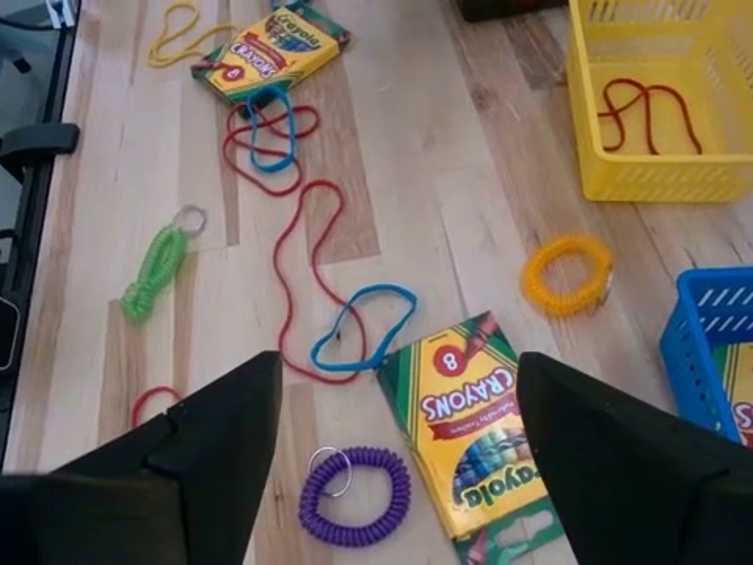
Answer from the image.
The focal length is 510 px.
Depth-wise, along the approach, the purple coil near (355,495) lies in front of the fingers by 110mm.
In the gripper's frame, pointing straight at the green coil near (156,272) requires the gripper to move down.
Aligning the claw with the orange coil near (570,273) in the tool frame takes 121mm to the right and 45mm down.
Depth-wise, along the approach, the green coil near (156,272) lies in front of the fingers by 214mm.
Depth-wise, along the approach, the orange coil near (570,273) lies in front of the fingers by 193mm.
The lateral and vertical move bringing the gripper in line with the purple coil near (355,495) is 8mm to the left and 136mm down.
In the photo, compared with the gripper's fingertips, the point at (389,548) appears lower.
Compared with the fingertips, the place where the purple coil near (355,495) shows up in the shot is lower.
